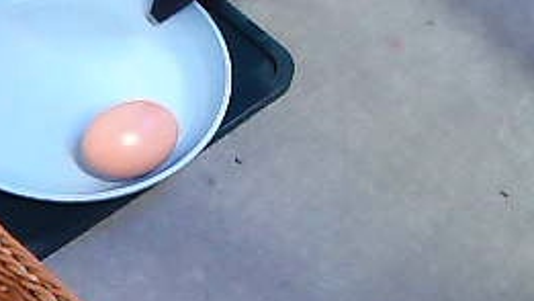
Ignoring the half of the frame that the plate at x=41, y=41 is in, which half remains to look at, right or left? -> Right
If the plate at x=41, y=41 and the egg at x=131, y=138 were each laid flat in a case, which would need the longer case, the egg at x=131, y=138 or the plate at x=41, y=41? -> The plate
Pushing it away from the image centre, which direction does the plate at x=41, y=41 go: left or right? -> Left
